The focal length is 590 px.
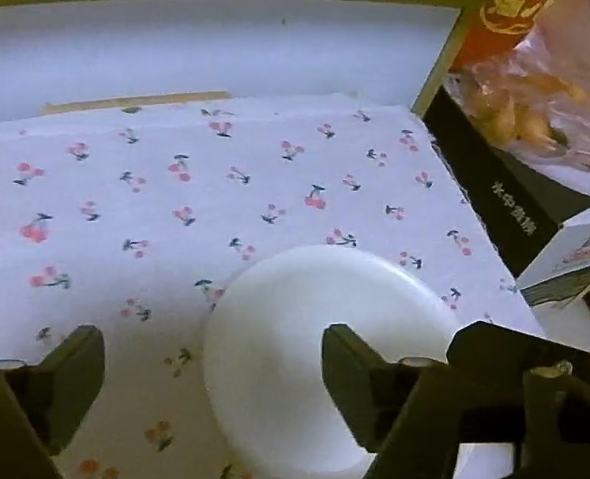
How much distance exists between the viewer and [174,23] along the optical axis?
0.313m

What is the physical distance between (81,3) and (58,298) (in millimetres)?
156

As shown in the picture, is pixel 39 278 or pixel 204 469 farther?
pixel 39 278

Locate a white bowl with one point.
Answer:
[297, 336]

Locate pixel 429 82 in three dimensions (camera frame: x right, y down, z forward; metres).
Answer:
(0.110, -0.123, 0.451)

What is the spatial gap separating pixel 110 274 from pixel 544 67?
48.1 cm

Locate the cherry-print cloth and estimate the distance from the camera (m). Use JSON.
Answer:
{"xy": [139, 202], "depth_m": 0.287}

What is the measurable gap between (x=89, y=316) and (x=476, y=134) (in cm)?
45.2

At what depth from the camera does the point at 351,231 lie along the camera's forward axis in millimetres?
321

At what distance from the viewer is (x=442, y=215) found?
13.55 inches

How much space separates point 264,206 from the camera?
312 millimetres

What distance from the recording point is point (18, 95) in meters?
0.301

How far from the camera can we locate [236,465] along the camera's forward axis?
0.734 feet

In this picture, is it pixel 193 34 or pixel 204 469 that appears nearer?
pixel 204 469

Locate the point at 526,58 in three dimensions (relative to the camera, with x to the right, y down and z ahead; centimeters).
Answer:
(24.3, -18.0, 55.2)

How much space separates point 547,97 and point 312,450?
1.473 ft

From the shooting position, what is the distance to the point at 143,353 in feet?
0.790

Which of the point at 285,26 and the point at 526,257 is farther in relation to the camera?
the point at 526,257

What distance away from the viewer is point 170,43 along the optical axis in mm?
323
